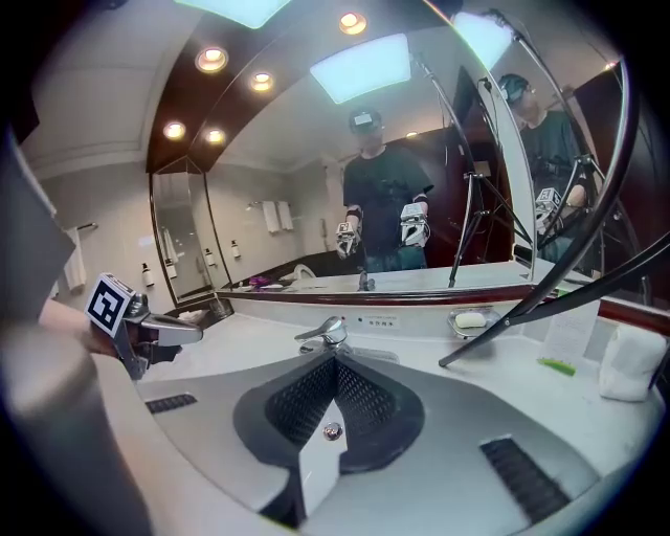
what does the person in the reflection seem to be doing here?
using hand-held grippers in a bathroom
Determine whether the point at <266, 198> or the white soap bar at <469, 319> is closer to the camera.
white soap bar at <469, 319>
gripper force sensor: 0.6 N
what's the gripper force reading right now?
0.6 N
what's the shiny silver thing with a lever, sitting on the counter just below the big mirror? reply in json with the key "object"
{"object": "faucet"}
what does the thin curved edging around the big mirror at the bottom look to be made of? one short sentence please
it looks like dark reddish wood.
